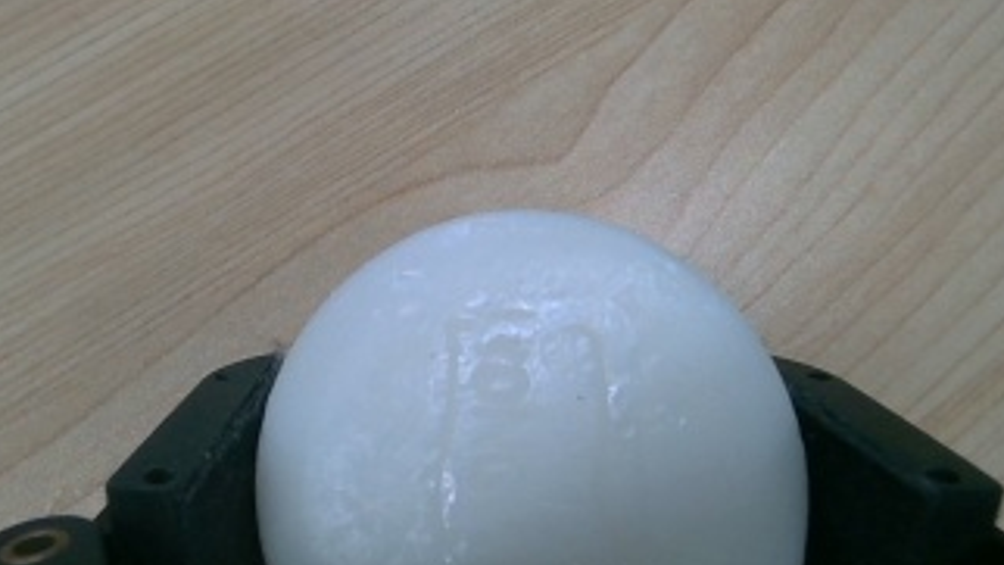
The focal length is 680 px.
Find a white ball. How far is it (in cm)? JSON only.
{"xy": [534, 469], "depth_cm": 6.7}
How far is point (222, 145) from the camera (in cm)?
12.5
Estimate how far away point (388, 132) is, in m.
0.124
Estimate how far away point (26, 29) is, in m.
0.132
